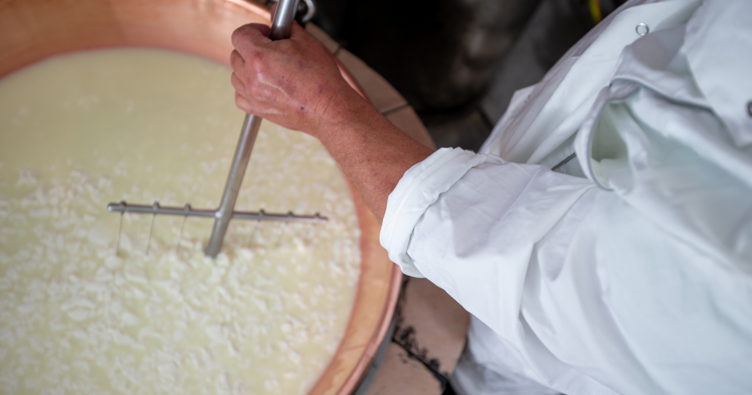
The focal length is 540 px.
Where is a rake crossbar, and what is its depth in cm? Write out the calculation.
Location: (214, 212)
Endpoints: (106, 206), (328, 219)
Size in pixels = √((328 - 106)² + (219 - 206)²) = 222 px
Physical size ≈ 31.7 cm
Distance = focal length × physical size / size in pixels = 540 × 31.7 / 222 = 77.1 cm
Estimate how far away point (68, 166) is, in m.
0.853
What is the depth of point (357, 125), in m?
0.638
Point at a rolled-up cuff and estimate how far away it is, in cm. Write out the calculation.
Location: (421, 198)
Endpoints: (386, 249), (460, 148)
Size in pixels = √((460 - 386)² + (249 - 148)²) = 125 px
Physical size ≈ 12.6 cm
Distance = focal length × physical size / size in pixels = 540 × 12.6 / 125 = 54.4 cm
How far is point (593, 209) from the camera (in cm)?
50.0
